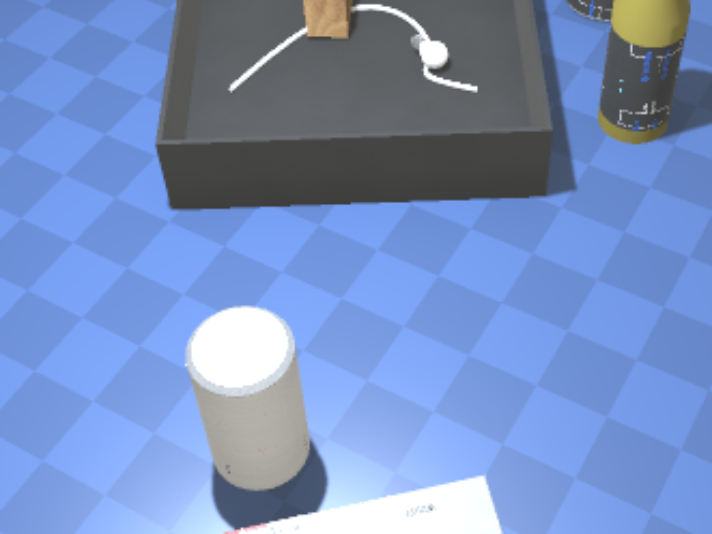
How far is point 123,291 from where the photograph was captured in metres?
0.915

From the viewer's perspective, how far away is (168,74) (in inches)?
37.58

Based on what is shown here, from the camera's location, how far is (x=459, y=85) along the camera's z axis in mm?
1029

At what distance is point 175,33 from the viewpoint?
0.986 meters
